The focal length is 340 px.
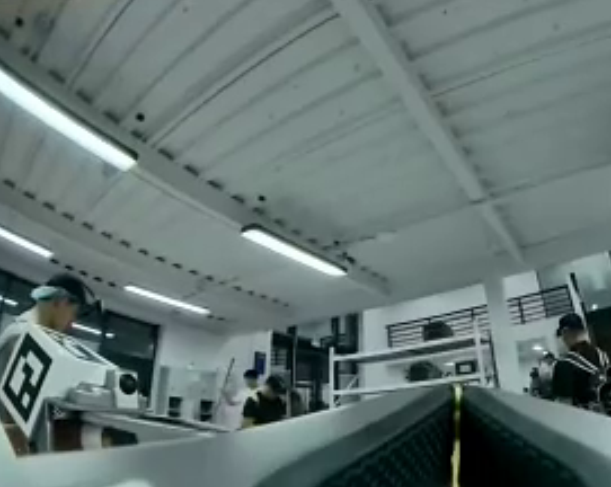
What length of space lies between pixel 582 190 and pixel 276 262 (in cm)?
369.5

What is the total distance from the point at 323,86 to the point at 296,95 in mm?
196

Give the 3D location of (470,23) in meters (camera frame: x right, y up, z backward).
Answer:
(0.786, 1.216, -1.497)

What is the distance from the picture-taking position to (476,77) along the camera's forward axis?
1.772m

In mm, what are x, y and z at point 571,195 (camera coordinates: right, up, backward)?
(2503, 474, -2575)

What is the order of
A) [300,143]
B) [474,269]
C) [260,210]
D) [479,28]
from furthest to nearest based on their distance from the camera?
[474,269], [260,210], [300,143], [479,28]

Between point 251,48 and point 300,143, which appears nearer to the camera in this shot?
point 251,48

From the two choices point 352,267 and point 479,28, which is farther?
point 352,267

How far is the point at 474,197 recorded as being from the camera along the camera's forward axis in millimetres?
2554

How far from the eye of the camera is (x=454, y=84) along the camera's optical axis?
1.857 meters

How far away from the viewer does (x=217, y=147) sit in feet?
9.131

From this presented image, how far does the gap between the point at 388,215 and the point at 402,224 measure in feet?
0.729

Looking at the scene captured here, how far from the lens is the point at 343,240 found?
3.872 metres

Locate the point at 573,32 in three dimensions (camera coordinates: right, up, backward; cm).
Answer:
(139.2, 124.6, -130.9)

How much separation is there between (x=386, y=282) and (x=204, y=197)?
2.891 metres

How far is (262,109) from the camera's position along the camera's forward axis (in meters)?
2.366

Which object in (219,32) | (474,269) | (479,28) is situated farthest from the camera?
(474,269)

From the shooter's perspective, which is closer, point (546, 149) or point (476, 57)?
point (476, 57)

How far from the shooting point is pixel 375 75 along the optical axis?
76.62 inches

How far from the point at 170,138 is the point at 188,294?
3410 mm

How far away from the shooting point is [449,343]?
3.602 m

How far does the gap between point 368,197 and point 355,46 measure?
4.946 ft

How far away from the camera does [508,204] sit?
2.881 meters
